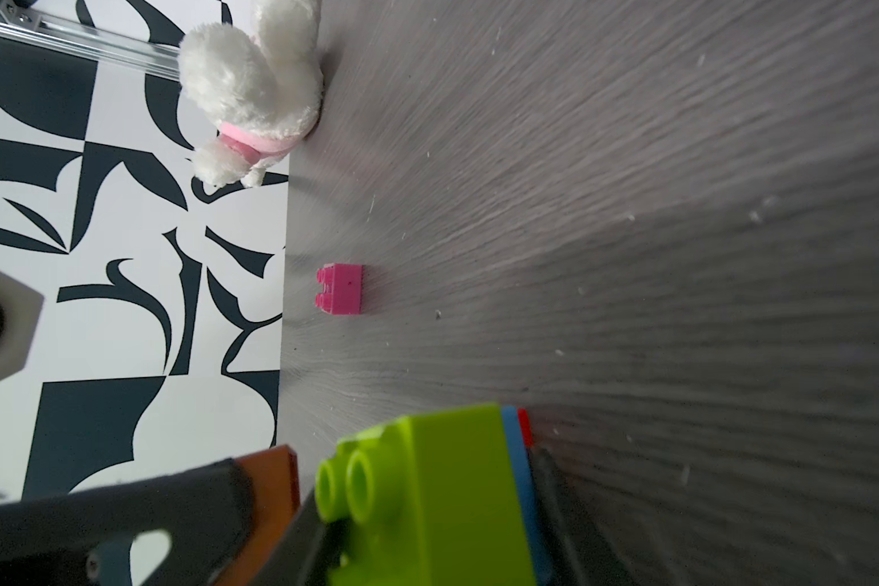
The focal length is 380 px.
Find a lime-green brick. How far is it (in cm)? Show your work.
Position in the image: (418, 483)
Edge pixels: (348, 519), (516, 494)
Size in pixels = √((516 − 348)² + (519 − 494)²) = 170 px
True size ≈ 3.0 cm
Distance = focal length × true size / size in pixels = 380 × 3.0 / 170 = 6.7 cm
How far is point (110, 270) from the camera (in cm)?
56.8
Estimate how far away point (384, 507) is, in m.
0.064
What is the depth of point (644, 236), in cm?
8.4
